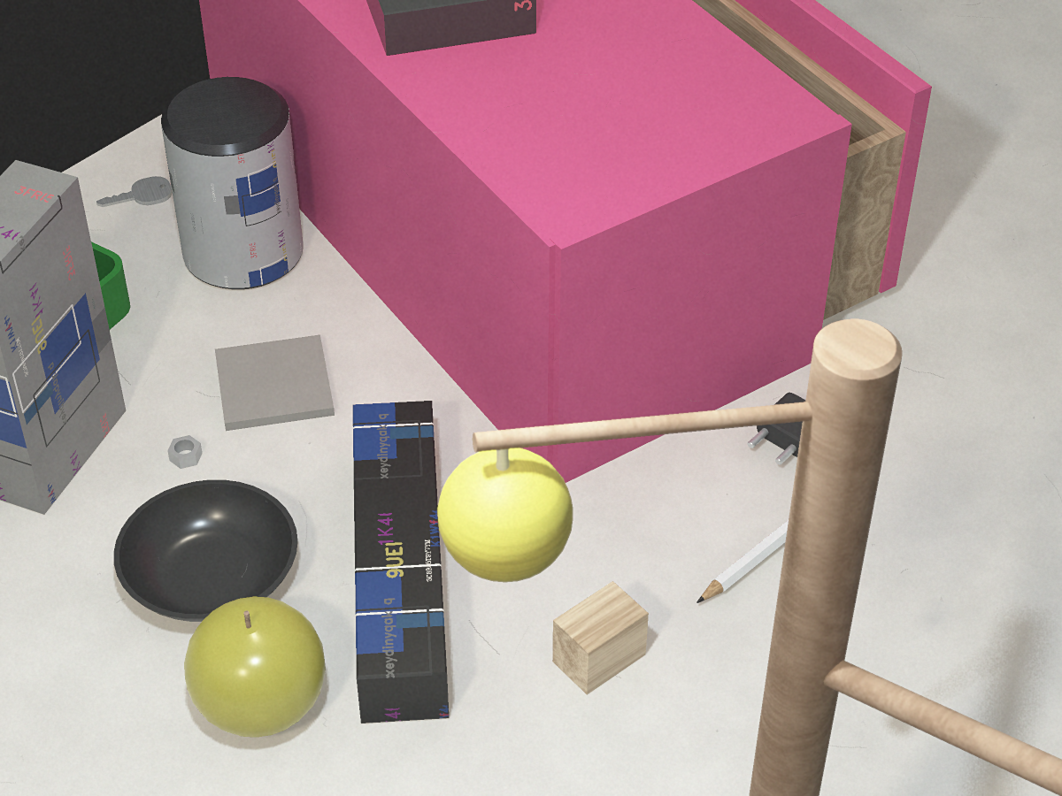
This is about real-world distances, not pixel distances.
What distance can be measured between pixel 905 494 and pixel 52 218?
1.561ft

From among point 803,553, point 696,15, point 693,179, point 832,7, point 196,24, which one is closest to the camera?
point 803,553

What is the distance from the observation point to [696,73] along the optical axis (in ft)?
3.45

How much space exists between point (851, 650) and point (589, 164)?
281mm

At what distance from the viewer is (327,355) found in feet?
3.75

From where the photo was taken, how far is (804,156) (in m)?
1.01

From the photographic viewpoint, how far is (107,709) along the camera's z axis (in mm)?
963

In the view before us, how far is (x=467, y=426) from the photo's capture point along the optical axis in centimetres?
110.2

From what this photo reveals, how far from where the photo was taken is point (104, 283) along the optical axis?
113.6cm

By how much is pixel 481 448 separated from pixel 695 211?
0.47m

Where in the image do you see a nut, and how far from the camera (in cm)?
(183, 446), 108.6 cm

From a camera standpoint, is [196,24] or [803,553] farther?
[196,24]

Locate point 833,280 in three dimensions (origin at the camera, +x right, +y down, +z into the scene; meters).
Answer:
(0.175, -0.068, 1.131)

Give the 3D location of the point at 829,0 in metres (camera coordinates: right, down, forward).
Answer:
(0.216, -0.287, 1.406)

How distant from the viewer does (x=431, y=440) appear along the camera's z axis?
104.2 cm

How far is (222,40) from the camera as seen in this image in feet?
4.05

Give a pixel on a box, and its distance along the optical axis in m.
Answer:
(397, 565), 0.981 m

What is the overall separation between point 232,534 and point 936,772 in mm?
384

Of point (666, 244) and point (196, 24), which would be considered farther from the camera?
point (196, 24)
